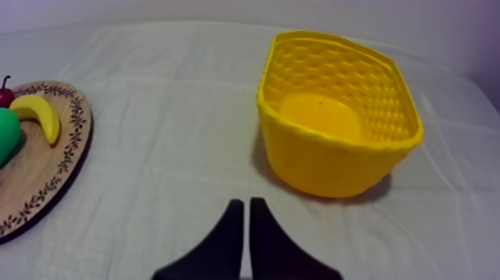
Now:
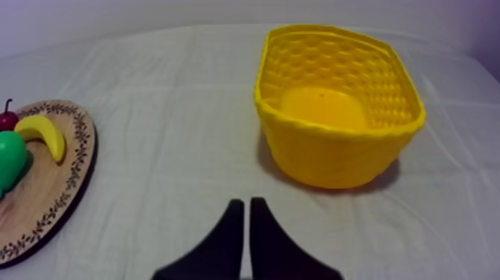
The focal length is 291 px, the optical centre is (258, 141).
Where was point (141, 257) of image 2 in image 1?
[128, 248]
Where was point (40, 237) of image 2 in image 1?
[27, 220]
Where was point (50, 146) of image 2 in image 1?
[45, 127]
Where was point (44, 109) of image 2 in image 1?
[41, 90]
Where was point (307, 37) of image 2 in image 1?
[312, 44]
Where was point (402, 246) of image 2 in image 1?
[389, 260]
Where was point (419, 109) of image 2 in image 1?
[417, 127]
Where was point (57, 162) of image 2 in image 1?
[50, 145]
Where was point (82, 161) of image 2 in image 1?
[76, 146]
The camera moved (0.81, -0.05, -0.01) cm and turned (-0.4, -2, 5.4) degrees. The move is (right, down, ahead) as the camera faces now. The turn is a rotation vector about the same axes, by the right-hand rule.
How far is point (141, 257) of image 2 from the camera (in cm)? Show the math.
Same point in image 1: (128, 248)
Lens distortion: too large to triangulate
Depth ≈ 25.2 cm
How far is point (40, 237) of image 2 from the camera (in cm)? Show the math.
Same point in image 1: (27, 220)
Lens distortion: too large to triangulate
Depth ≈ 23.7 cm
